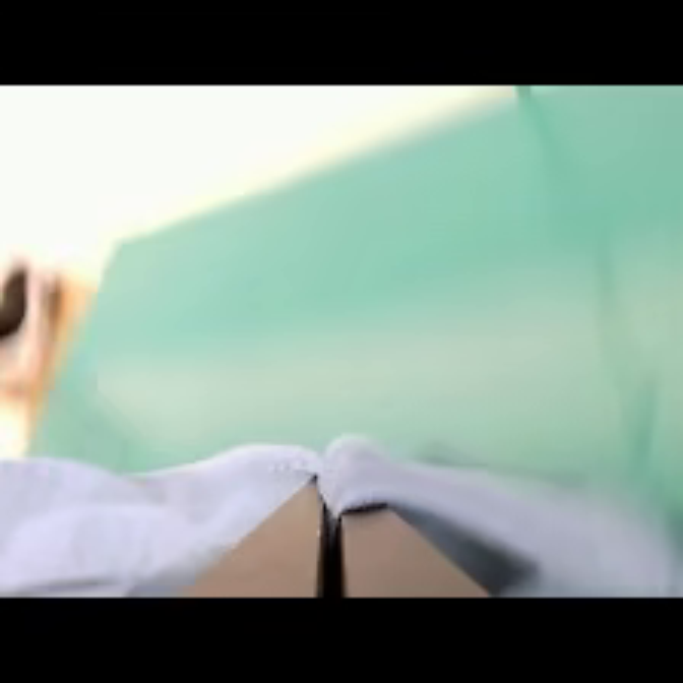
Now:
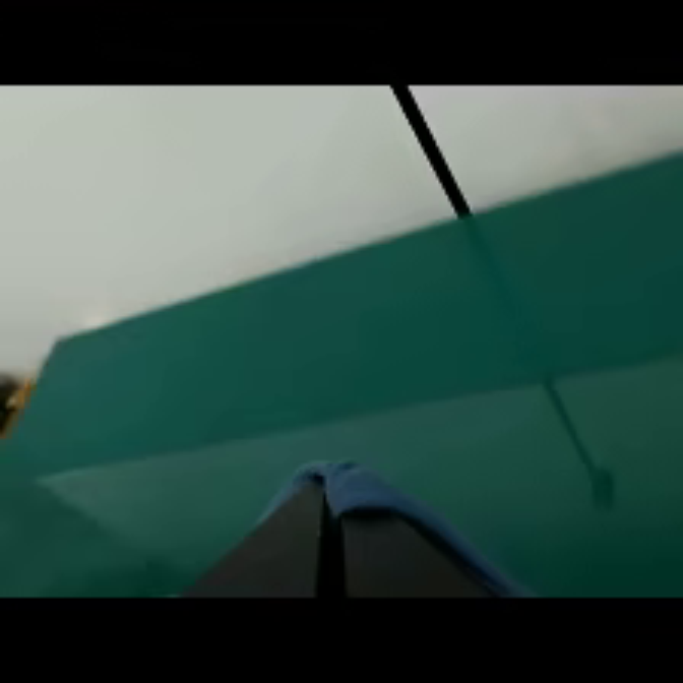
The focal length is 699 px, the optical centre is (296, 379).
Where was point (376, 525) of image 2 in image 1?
on the gripper
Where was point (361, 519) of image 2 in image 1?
on the gripper
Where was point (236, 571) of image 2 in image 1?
on the gripper
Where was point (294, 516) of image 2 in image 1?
on the gripper
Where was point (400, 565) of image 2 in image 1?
on the gripper
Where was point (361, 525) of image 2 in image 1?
on the gripper
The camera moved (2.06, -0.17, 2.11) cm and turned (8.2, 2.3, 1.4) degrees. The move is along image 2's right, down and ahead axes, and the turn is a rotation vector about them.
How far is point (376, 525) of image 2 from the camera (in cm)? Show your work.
Match in image 1: it moves with the camera, so can't triangulate
Estimated depth ≈ 13.1 cm
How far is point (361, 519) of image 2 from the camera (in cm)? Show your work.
Match in image 1: it moves with the camera, so can't triangulate
Estimated depth ≈ 13.5 cm
